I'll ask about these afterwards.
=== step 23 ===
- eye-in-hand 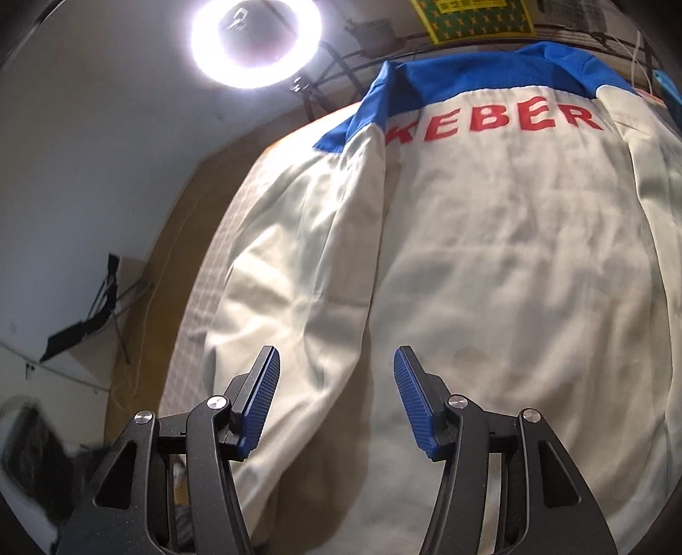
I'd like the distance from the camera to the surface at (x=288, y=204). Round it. about 0.32 m
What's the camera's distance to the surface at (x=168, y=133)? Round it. about 1.66 m
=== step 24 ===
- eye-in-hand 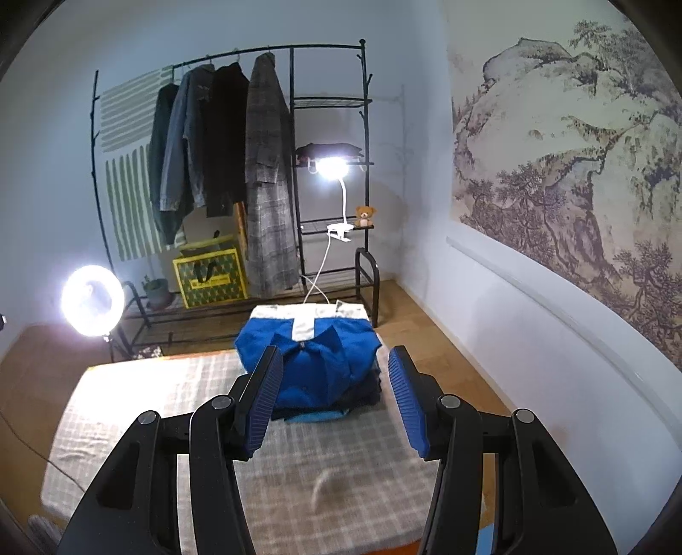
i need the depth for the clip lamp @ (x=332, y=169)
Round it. about 0.90 m
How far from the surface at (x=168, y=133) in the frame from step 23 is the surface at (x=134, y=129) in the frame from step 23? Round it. about 0.33 m
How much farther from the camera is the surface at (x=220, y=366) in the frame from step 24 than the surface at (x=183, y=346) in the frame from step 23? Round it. 0.34 m
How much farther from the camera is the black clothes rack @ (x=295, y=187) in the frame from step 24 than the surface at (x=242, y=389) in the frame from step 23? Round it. 1.06 m
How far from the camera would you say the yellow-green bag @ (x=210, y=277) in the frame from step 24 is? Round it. about 1.14 m
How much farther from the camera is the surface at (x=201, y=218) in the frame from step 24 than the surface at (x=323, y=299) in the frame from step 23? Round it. 1.03 m
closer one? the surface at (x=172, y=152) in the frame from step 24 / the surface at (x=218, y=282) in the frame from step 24 the surface at (x=172, y=152) in the frame from step 24
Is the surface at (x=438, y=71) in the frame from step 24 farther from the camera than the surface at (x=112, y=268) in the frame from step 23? no
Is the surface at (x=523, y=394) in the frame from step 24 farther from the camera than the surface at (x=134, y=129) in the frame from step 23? no
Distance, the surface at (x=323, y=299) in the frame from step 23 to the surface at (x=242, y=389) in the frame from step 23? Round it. about 0.12 m
